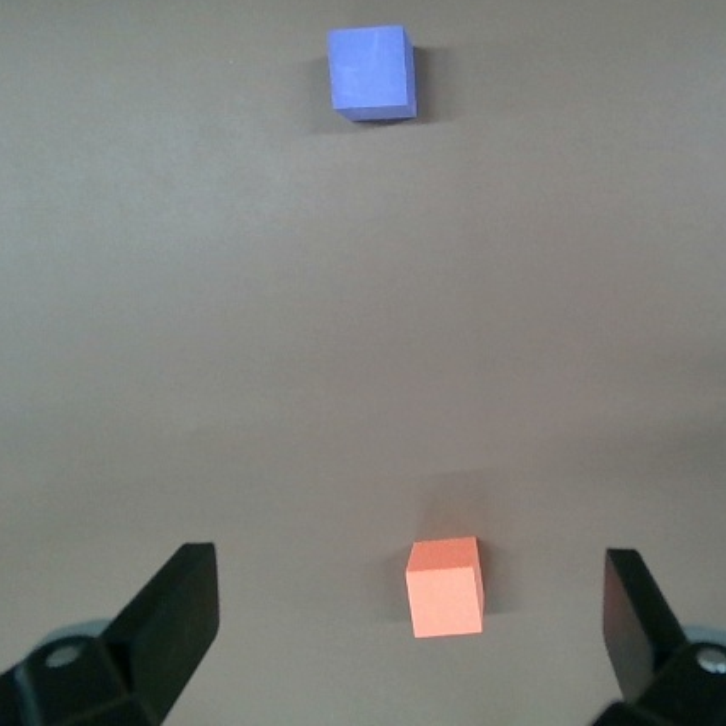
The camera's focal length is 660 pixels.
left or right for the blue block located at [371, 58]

It's left for the blue block located at [371, 58].

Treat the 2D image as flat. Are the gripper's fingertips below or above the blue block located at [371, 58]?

The gripper's fingertips appear below the blue block located at [371, 58] in the 2D image.

